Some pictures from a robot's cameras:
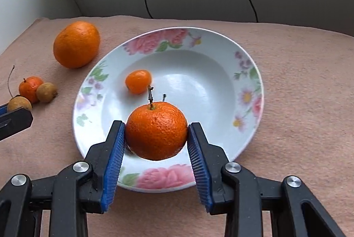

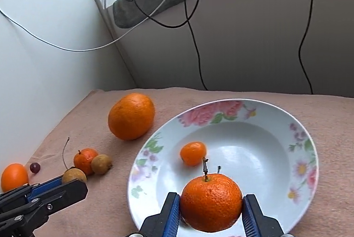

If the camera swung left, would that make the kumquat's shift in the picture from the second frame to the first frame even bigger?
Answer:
no
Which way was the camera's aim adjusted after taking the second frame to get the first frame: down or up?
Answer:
down
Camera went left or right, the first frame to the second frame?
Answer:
left
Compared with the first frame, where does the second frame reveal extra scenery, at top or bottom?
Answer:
top
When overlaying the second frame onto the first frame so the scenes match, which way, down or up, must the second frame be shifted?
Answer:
up
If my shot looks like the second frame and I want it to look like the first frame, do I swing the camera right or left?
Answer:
right
